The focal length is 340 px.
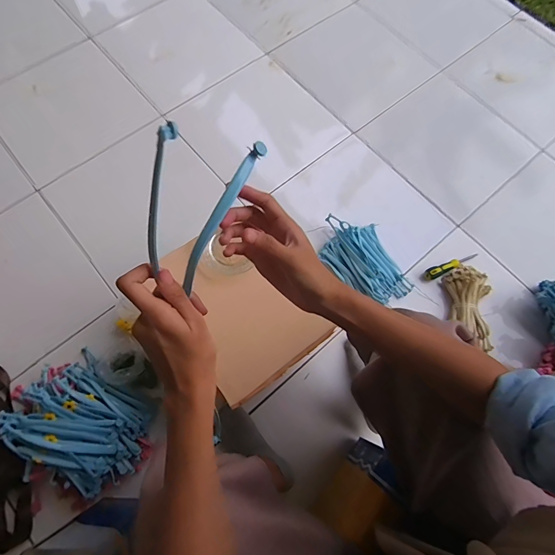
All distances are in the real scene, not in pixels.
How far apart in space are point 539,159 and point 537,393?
98.7cm

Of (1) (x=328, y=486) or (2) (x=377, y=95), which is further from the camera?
(2) (x=377, y=95)

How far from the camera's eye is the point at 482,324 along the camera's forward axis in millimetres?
781

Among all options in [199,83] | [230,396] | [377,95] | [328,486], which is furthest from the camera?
[377,95]

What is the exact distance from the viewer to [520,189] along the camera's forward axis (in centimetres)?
114.3

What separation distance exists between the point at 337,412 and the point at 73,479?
525 mm

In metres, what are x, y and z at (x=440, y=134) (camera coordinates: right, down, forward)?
(0.679, -0.596, 1.433)

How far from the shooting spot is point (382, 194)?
3.282 ft

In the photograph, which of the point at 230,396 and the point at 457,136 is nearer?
the point at 230,396

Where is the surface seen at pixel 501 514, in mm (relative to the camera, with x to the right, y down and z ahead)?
(235, 249, 363)

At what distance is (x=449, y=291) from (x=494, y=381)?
0.544 m

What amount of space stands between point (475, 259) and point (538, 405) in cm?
68.5

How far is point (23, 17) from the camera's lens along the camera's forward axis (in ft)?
3.841

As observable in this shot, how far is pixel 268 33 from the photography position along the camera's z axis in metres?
1.141

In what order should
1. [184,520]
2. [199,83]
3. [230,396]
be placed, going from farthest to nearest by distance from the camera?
[199,83], [230,396], [184,520]

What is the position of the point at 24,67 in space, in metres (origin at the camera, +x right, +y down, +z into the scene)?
(-0.908, -0.755, 1.240)

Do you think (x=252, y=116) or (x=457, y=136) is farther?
(x=457, y=136)

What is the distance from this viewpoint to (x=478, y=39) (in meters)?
1.304

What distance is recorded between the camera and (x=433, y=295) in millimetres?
852

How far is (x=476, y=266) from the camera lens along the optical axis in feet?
2.977

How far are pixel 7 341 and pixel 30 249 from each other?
0.229 m

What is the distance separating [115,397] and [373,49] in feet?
4.414

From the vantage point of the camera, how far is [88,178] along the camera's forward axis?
840 millimetres
